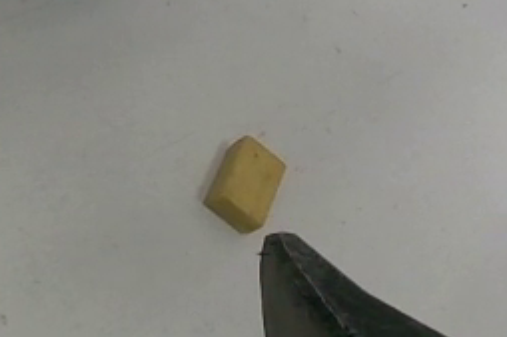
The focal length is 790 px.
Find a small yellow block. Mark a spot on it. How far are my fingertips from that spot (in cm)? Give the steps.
Where the fingertips would meet: pixel (118, 249), depth ≈ 14.9 cm
Small yellow block: pixel (248, 178), depth ≈ 30.4 cm
Ahead = object depth - fingertip depth = 30.4 - 14.9 = 15.5 cm
Right of the fingertips ≈ 4.5 cm
Down from the fingertips ≈ -1.0 cm
Total distance = √(ahead² + right² + down²) = √(15.5² + 4.5² + (-1.0)²) = 16.2 cm
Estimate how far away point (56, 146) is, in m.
0.278
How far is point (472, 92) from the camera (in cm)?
42.9
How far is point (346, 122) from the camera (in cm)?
36.4
